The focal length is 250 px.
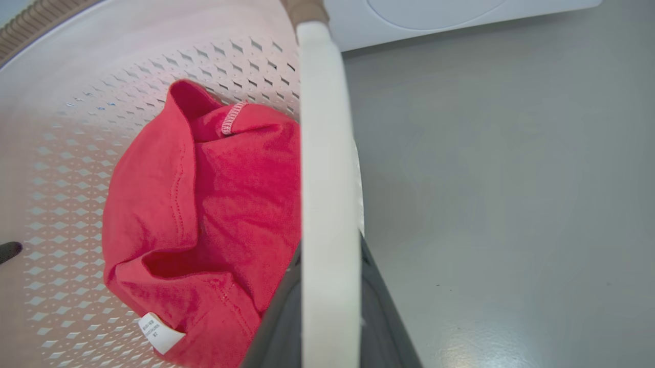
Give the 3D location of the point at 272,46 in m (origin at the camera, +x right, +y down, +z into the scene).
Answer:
(-0.029, -0.074, 0.133)

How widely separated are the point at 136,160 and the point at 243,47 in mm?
101

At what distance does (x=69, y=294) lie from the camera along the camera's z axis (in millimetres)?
190

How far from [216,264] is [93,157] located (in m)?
0.148

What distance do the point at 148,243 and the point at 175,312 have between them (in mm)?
47

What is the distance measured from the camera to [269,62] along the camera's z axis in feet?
0.470

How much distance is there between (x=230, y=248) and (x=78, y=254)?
15.3 cm

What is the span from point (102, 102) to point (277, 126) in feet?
0.428

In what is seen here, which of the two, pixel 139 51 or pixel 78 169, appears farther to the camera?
pixel 78 169

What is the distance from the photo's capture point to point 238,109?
0.507 ft

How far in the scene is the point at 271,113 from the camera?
0.156 metres

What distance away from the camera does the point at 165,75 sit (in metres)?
0.156

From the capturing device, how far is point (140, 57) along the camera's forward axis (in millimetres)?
144

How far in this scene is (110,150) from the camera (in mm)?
206

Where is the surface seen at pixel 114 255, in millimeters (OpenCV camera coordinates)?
(-136, 46, 157)

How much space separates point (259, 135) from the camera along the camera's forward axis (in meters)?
0.149

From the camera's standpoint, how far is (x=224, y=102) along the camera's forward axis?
0.572ft

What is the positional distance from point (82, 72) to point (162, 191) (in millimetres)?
89

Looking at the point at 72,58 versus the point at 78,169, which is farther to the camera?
the point at 78,169

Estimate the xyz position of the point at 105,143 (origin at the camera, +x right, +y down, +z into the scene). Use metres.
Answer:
(-0.181, -0.033, 0.200)
